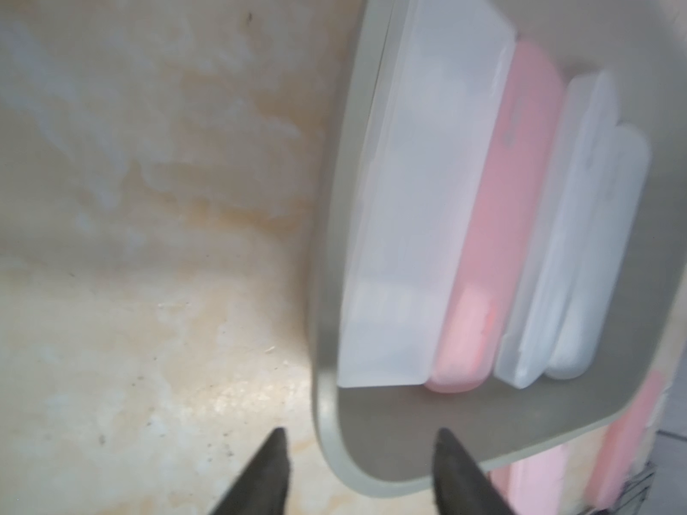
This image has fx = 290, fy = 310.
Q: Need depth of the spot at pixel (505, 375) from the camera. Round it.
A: ~22 cm
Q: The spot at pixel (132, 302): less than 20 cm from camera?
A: yes
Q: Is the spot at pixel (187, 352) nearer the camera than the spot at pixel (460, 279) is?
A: yes
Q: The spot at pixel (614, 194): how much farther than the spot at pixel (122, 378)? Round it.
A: ~11 cm
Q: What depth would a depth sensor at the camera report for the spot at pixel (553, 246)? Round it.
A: ~20 cm
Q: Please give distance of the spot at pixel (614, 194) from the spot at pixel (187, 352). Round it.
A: ~33 cm
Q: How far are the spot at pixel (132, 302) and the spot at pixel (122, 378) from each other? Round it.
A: ~3 cm
